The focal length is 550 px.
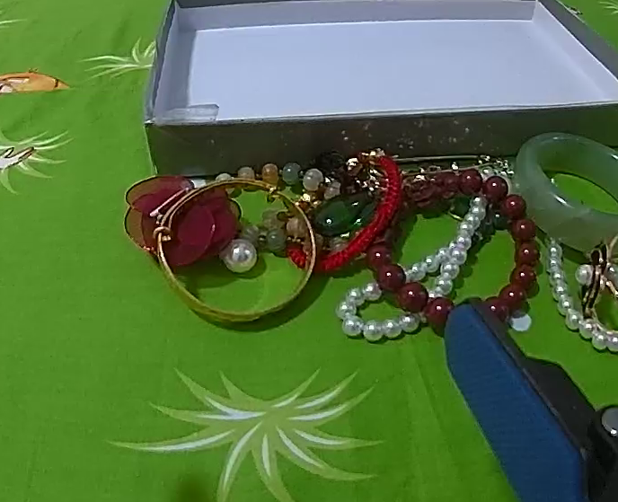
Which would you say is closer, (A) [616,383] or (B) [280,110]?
(A) [616,383]

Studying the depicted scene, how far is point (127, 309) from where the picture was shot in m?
0.211

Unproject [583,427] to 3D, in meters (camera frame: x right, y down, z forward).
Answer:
(0.045, 0.030, 0.079)

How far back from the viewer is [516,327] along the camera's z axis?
21.0cm

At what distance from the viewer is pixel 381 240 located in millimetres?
222

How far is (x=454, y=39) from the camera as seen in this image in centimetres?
36.6

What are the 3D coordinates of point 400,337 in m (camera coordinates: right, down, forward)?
(0.035, 0.033, 0.207)

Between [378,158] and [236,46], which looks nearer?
[378,158]

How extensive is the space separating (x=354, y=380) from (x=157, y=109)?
16.6 centimetres

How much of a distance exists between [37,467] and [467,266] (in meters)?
0.183

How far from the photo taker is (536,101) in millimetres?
315

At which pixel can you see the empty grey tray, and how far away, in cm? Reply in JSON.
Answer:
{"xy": [400, 122], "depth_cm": 25.0}

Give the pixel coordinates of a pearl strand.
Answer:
(393, 327)

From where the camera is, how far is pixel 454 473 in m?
0.168

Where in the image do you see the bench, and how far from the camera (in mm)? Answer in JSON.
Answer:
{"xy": [58, 425], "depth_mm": 174}

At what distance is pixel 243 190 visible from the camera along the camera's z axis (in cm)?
25.9

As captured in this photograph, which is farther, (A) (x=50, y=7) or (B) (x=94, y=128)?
(A) (x=50, y=7)

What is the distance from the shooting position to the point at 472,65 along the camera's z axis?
344 millimetres

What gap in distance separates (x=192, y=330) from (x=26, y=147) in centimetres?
15.9

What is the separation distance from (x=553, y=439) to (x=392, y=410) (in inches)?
4.26
